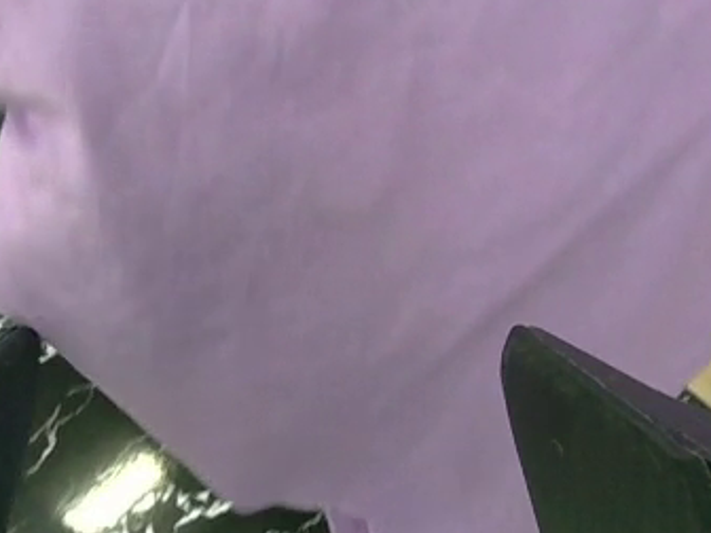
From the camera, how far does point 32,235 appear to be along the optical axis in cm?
11.9

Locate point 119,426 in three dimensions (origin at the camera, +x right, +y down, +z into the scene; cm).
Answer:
(-14.6, 9.9, 50.5)

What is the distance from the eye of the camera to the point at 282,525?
1.584 ft

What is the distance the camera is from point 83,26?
10.7 centimetres

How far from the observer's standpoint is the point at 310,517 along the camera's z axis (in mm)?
486

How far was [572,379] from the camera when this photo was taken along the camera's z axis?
12.0 cm

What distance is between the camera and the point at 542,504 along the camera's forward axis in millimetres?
133

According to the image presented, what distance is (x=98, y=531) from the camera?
0.477 metres

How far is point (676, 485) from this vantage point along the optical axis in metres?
0.090

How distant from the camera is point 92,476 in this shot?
0.490m

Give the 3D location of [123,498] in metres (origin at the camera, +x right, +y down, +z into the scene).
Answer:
(-0.138, 0.138, 0.486)

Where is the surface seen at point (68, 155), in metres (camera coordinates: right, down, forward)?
(-0.040, -0.016, 0.112)
